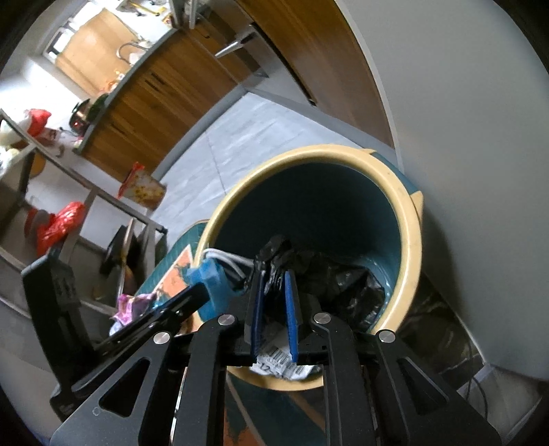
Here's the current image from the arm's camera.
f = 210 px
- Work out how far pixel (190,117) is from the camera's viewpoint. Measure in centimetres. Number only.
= 132.2
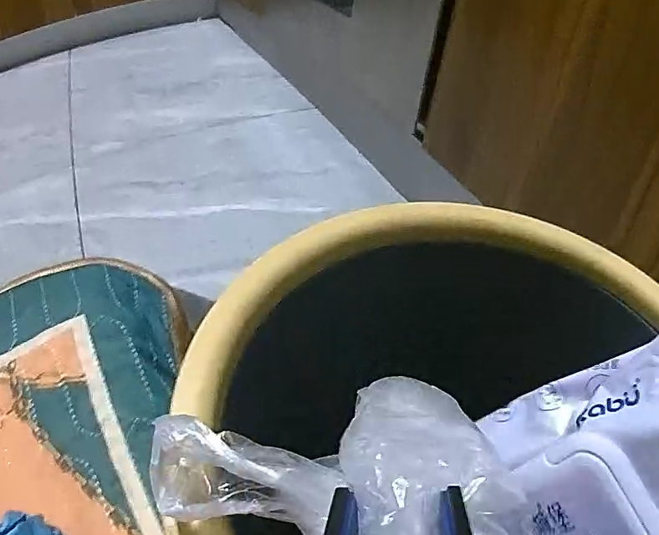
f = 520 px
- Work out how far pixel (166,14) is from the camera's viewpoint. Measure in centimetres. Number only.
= 134.4
